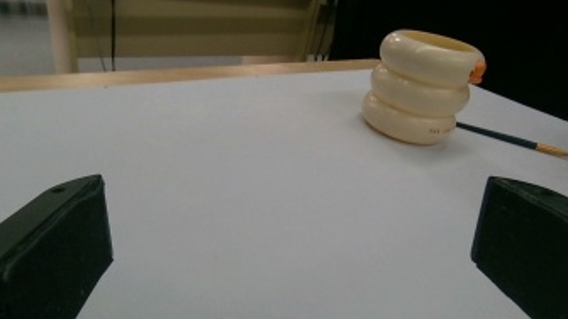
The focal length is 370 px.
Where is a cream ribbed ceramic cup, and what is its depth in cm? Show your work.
Position in the image: (426, 73)
Edge pixels: (374, 71), (467, 103)
Apparent size = sqrt((467 - 374)**2 + (103 - 71)**2) = 98 px
True size ~ 9.8 cm
Depth = focal length * true size / apparent size = 370 * 9.8 / 98 = 37.0 cm
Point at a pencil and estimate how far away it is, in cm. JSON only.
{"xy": [543, 148], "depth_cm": 43.1}
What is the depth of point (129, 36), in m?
1.475
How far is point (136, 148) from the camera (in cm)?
30.3
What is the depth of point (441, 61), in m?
0.343
